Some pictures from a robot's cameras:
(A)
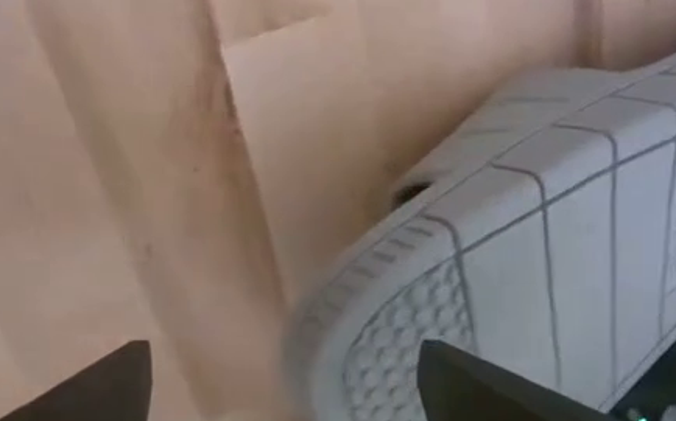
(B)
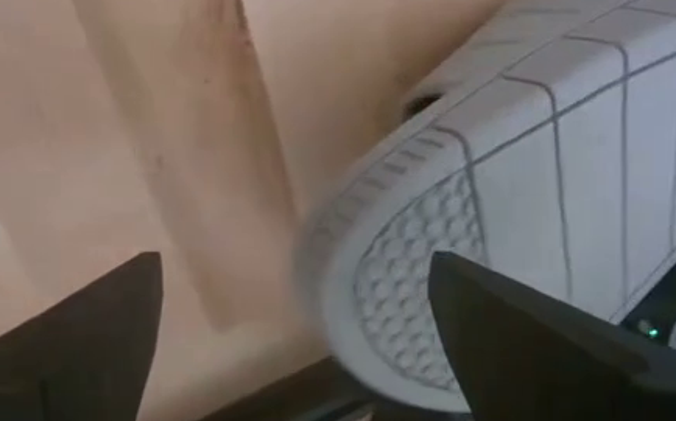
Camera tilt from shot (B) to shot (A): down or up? up
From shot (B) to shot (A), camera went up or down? up
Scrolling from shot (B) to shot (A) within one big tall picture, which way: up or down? up
